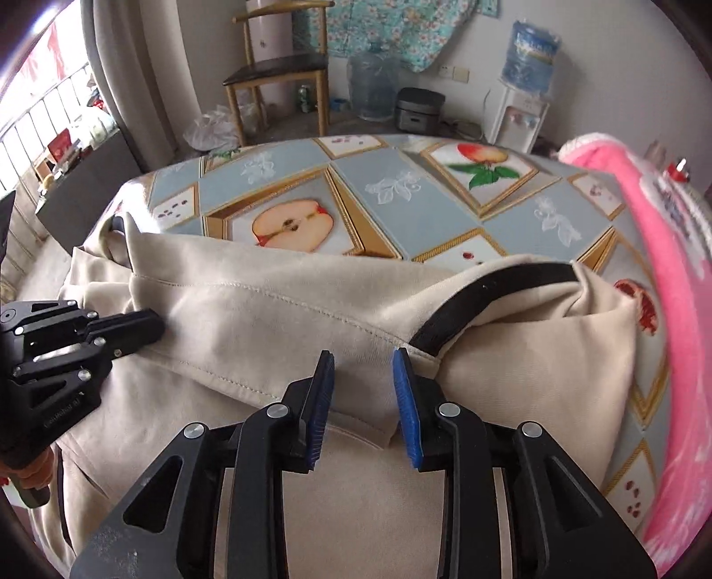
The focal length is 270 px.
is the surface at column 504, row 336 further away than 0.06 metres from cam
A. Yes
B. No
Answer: A
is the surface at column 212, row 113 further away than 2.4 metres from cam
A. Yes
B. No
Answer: B
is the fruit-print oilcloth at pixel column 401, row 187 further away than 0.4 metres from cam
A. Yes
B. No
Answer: B
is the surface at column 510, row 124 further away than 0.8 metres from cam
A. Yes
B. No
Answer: A
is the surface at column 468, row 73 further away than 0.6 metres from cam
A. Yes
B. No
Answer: A
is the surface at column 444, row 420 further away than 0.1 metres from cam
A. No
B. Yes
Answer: A
